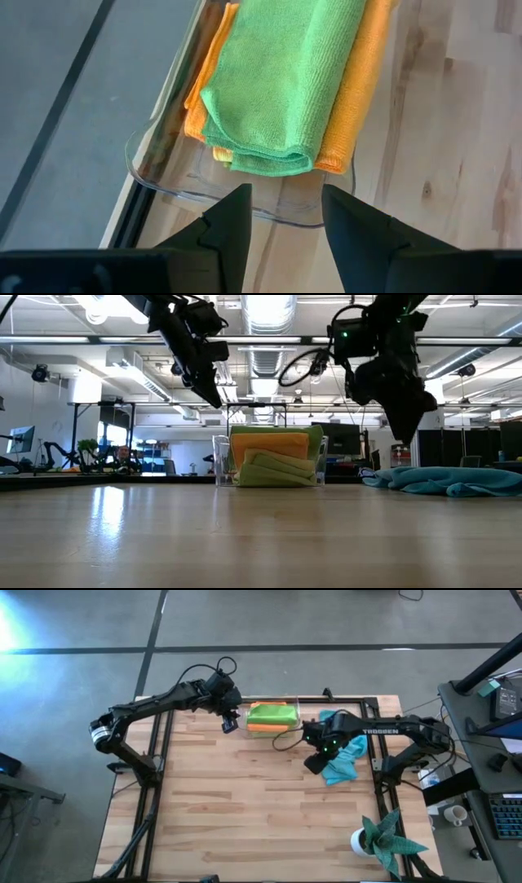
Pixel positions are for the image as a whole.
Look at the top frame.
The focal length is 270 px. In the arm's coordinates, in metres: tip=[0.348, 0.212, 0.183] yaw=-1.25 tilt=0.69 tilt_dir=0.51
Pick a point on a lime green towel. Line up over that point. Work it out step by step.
Lime green towel: at (281, 85)
Spot straight below the gripper: (300, 221)
Gap right in the picture ≈ -0.008 m
Gap up in the picture ≈ 0.114 m
Picture right, in the arm's axes = (cos(yaw), sin(yaw)) = (cos(-1.25), sin(-1.25)) = (0.315, -0.949)
Picture up, in the arm's axes = (-sin(yaw), cos(yaw)) = (0.949, 0.315)
Move = gap right × picture right + gap up × picture up = -0.008 × (0.315, -0.949) + 0.114 × (0.949, 0.315) = (0.106, 0.044) m
Target = tip + move = (0.348, 0.212) + (0.106, 0.044) = (0.454, 0.256) m
Length of the move = √(0.106² + 0.044²) = 0.115 m
Already lined up (within 0.02 m)? 0.115 ≥ 0.02, so no
